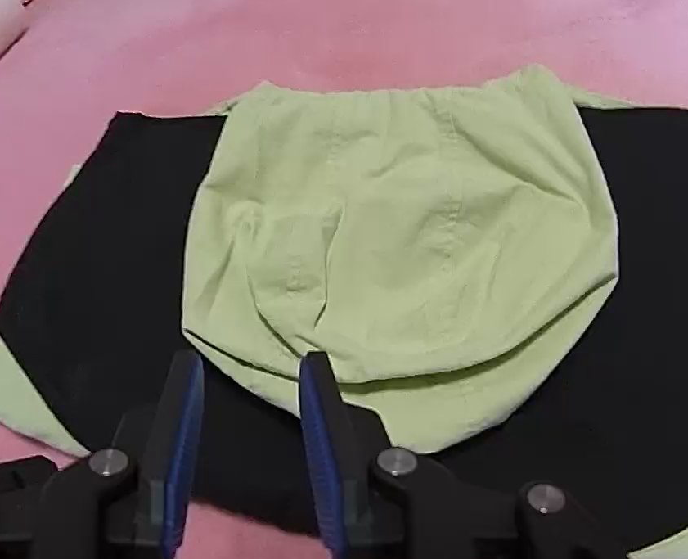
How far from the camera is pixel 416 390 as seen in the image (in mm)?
227

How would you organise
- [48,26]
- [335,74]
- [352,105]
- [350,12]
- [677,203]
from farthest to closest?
[48,26] > [350,12] > [335,74] > [352,105] > [677,203]

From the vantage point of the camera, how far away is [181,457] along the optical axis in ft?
0.26

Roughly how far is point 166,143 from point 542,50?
0.35m

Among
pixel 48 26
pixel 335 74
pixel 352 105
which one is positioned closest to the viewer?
pixel 352 105

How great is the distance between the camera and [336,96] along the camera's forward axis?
0.36 m

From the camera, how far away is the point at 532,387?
8.50 inches

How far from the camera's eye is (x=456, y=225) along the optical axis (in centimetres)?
28.4

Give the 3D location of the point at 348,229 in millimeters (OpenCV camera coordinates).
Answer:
(3, -28, 284)

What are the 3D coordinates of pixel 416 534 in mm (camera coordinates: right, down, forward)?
(12, 38, 67)

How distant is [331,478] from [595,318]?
209mm

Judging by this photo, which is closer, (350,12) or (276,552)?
(276,552)

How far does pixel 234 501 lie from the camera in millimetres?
234

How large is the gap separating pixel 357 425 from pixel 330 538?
0.02 metres

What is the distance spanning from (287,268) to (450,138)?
149 mm

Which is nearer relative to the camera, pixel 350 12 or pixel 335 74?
pixel 335 74

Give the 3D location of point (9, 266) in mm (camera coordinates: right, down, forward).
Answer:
(-294, -7, 373)

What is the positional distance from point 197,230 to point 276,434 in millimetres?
132

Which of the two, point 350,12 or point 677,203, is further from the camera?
point 350,12

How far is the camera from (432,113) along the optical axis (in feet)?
1.12

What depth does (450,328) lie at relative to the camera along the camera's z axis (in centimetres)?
24.7

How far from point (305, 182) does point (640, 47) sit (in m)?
0.35

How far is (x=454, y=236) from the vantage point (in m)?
0.28
